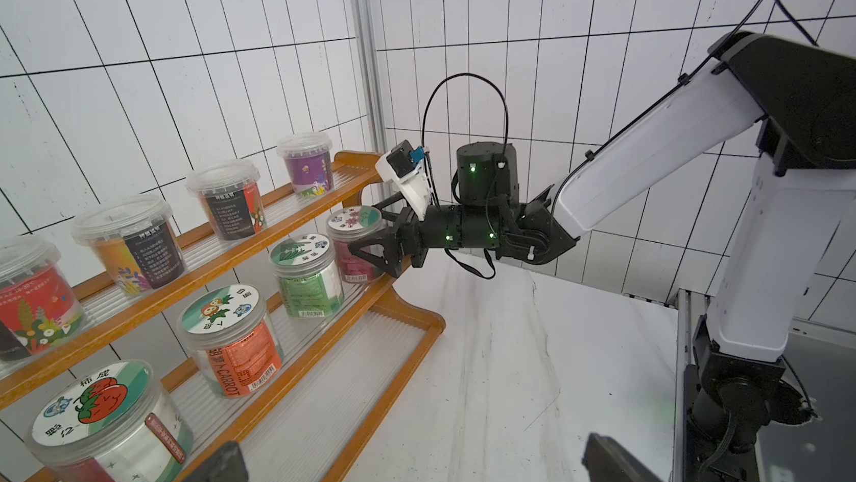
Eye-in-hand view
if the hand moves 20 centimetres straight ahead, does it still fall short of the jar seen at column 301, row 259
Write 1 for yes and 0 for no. 1
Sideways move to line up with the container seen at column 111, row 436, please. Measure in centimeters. 22.3 centimetres to the left
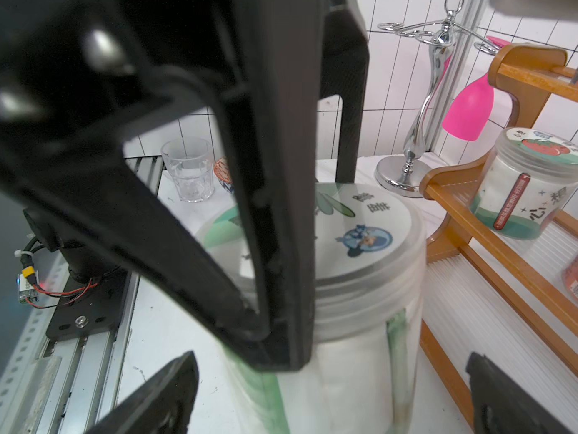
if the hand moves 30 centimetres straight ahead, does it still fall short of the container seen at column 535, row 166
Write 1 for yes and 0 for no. 0
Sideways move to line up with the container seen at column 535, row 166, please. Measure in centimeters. 18.9 centimetres to the right
